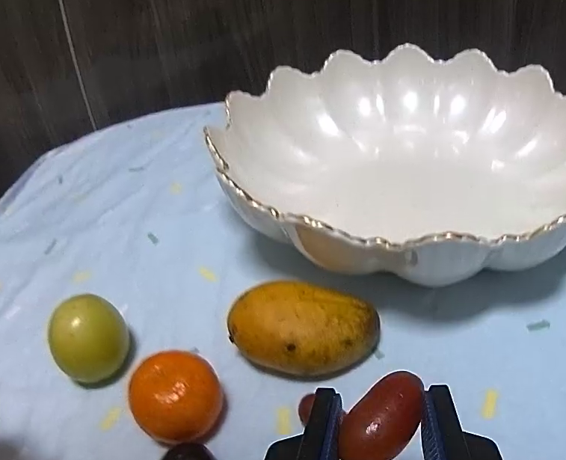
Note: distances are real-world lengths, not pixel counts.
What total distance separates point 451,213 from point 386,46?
0.47 m

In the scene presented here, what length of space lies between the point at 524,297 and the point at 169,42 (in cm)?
52.3

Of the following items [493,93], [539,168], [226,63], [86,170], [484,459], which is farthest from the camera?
[226,63]

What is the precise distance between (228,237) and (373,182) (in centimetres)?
11.4

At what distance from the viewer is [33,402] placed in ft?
0.76

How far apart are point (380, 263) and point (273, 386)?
0.08 metres

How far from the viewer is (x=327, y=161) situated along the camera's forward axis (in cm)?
37.1

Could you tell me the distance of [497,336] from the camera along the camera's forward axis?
0.21 m

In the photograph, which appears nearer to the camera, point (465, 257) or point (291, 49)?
point (465, 257)

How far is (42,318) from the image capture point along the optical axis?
0.945 ft

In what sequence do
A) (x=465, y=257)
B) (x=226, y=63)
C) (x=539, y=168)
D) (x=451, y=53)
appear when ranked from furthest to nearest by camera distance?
(x=226, y=63) > (x=451, y=53) > (x=539, y=168) > (x=465, y=257)

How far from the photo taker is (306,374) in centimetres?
21.3

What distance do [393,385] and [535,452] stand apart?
0.360 ft

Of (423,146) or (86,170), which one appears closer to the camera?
(423,146)

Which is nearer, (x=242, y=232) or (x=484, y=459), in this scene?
(x=484, y=459)

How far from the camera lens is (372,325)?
220 millimetres

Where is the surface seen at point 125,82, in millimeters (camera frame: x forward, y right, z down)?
(564, -213, -194)

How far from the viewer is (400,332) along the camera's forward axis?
0.23 meters

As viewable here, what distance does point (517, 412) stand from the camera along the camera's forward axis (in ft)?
0.59

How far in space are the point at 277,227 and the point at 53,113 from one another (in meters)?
0.45

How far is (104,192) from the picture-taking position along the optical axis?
40.4cm

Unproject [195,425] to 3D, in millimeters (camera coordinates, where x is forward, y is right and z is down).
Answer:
(190, -42, 84)

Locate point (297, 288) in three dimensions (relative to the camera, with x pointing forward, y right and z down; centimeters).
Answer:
(22.8, 0.7, 2.9)
